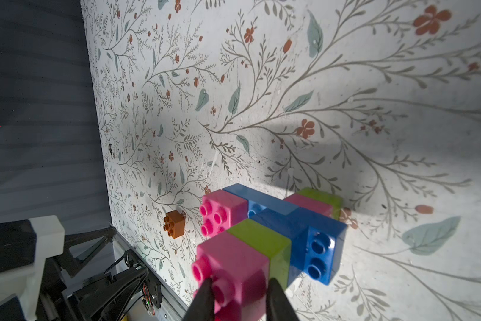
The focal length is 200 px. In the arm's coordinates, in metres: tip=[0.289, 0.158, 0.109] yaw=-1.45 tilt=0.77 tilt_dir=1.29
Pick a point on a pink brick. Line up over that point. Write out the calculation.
Pink brick: at (235, 263)
Spot straight below the gripper: (244, 289)
Error right in the picture ~ 0.000 m
Error up in the picture ~ 0.015 m
Picture right, in the arm's axes = (cos(yaw), sin(yaw)) = (cos(-1.45), sin(-1.45)) = (0.121, -0.993)
Picture up, in the arm's axes = (-sin(yaw), cos(yaw)) = (0.993, 0.121)
Move = error right * picture right + error up * picture up = 0.000 * (0.121, -0.993) + 0.015 * (0.993, 0.121) = (0.015, 0.002) m
Target = tip + move = (0.289, 0.158) + (0.015, 0.002) = (0.304, 0.160) m
Distance to move = sqrt(0.015**2 + 0.002**2) = 0.015 m
Already lined up (within 0.02 m)? 0.015 < 0.02, so yes
